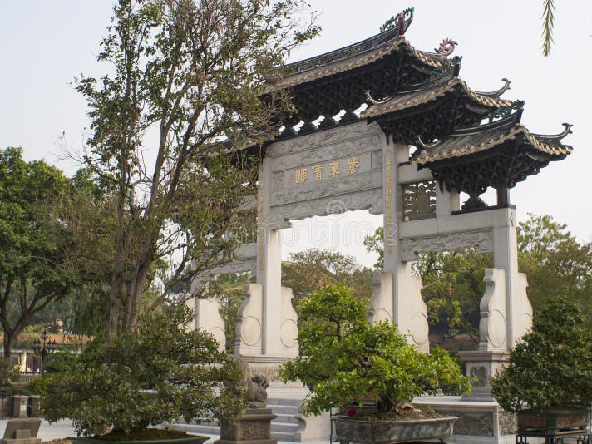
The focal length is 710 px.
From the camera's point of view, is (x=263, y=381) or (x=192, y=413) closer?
(x=192, y=413)

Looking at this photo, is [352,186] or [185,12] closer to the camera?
[185,12]

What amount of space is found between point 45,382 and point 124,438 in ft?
33.3

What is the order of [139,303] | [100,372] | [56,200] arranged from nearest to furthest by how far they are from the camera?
[100,372] → [139,303] → [56,200]

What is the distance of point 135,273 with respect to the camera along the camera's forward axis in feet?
23.6

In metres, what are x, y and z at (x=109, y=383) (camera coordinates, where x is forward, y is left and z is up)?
(6.07, 1.60, -1.39)

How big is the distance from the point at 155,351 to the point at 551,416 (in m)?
4.78

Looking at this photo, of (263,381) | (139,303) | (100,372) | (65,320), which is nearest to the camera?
(100,372)

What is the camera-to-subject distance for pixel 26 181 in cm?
1775

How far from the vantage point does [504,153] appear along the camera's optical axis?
11267mm

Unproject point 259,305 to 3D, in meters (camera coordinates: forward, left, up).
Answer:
(14.62, 0.75, -1.72)

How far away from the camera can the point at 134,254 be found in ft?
25.9

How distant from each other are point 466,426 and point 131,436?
5.35 m

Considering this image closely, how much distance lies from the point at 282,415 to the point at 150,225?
5.35 metres

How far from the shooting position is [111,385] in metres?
6.08

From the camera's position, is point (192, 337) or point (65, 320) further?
point (65, 320)

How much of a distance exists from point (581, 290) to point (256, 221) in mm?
13327

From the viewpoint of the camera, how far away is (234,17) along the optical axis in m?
7.77

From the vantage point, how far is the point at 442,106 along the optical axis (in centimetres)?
1240

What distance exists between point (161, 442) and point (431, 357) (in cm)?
268

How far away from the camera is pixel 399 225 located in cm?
1263

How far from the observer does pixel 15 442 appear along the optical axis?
8360 mm

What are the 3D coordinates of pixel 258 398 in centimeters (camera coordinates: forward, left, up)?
(856, 46, -213)
